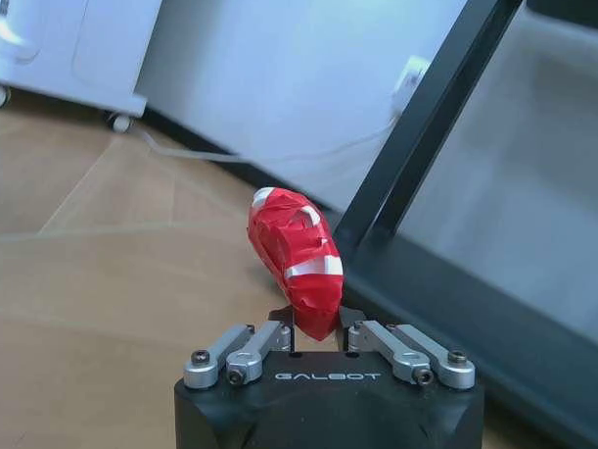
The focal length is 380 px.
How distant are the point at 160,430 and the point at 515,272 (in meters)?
0.746

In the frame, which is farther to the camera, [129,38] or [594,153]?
[129,38]

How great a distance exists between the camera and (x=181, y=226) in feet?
1.948

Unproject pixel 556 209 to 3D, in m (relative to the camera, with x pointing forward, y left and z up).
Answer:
(0.740, -0.498, 0.029)

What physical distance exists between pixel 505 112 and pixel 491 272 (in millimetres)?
325

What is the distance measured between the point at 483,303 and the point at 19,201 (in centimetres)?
66.1

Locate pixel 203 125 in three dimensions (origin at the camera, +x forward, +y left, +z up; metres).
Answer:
(1.090, 0.273, 0.280)

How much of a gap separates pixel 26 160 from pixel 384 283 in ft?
1.795

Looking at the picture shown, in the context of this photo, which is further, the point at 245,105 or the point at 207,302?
the point at 245,105

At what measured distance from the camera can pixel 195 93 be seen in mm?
1095

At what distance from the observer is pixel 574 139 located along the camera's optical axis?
0.723 meters

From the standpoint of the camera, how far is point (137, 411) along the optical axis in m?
0.263

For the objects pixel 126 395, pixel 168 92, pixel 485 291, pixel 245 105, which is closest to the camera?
pixel 126 395

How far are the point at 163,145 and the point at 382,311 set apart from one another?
0.821 m

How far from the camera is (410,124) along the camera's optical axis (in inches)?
22.26

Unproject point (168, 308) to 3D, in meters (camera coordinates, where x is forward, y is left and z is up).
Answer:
(0.388, 0.133, -0.086)

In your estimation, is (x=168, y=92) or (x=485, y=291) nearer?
(x=485, y=291)

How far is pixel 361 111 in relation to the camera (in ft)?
2.923

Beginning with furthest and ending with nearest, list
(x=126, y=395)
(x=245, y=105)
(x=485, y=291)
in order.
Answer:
(x=245, y=105) > (x=485, y=291) > (x=126, y=395)

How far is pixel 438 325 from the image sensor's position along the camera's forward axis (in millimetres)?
428

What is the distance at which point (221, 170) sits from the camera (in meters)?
1.052

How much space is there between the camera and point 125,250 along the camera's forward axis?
1.491 ft

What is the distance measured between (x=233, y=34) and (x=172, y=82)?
23.8 centimetres
